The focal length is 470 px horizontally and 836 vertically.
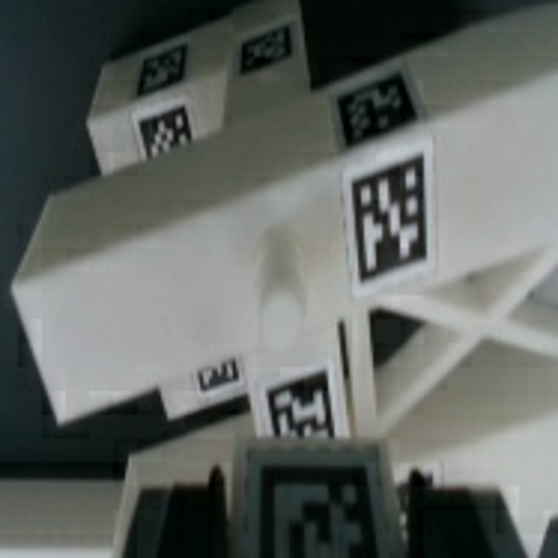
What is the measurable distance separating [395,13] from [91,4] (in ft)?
0.448

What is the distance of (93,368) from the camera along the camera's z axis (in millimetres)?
144

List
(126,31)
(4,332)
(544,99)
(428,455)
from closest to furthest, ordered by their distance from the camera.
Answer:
(544,99) → (428,455) → (126,31) → (4,332)

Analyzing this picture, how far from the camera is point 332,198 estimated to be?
0.430ft

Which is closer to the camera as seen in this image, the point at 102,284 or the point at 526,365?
the point at 102,284

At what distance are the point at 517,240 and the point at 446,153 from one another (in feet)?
0.092

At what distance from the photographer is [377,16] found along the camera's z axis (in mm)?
215

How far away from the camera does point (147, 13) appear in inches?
8.33

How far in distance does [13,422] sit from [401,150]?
0.253 meters

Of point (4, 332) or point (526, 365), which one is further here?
point (4, 332)

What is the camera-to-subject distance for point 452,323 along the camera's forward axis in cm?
15.6

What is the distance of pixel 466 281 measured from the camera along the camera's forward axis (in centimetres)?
16.0

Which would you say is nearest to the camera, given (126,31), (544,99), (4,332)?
(544,99)

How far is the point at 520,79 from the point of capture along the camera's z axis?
0.414 feet

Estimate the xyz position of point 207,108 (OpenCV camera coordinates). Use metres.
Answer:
(-0.029, -0.039, 0.193)

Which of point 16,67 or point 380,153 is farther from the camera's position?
point 16,67

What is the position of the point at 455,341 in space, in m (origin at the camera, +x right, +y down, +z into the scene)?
(0.060, 0.012, 0.160)

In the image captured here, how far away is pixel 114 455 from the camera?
0.956ft

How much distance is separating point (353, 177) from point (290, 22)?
0.076 m

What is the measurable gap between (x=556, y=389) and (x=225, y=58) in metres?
0.141

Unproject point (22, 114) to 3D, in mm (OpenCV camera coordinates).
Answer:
(-121, -43, 223)

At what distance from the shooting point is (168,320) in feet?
0.460

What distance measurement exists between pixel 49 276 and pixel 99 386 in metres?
0.024
